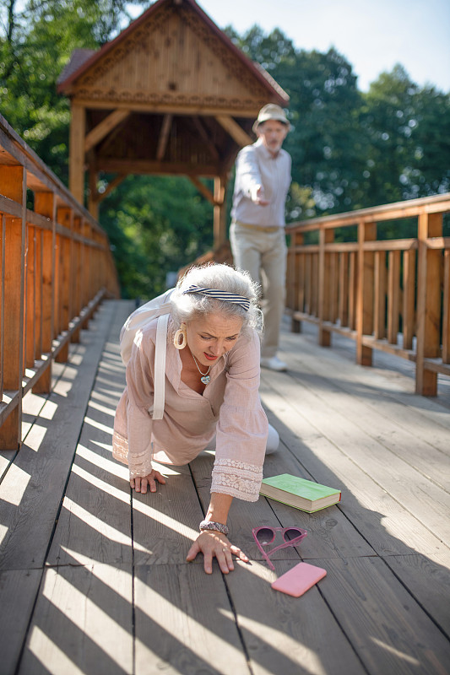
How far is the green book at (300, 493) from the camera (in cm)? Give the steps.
Edge pixels: (262, 480), (337, 503)
Physical size ≈ 27.6 cm
Size in pixels = √((337 - 262)² + (503 - 480)²) = 78 px
Focal length ≈ 640 px
Depth = focal length · physical size / size in pixels = 640 · 27.6 / 78 = 226.5 cm
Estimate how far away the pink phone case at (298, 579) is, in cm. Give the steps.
Edge pixels: (271, 586), (326, 571)
Physical size ≈ 15.0 cm
Size in pixels = √((326 - 271)² + (586 - 571)²) = 57 px
Depth = focal length · physical size / size in pixels = 640 · 15.0 / 57 = 168.4 cm
